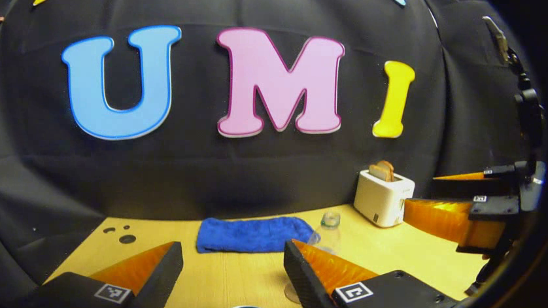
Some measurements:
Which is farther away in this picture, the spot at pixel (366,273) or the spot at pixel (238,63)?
the spot at pixel (238,63)

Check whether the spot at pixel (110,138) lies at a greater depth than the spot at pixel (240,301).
yes

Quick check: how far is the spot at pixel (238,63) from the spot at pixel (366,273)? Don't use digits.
forty-seven centimetres

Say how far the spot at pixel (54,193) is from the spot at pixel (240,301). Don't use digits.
sixty-seven centimetres

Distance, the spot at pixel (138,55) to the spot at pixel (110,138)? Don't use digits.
twenty-four centimetres

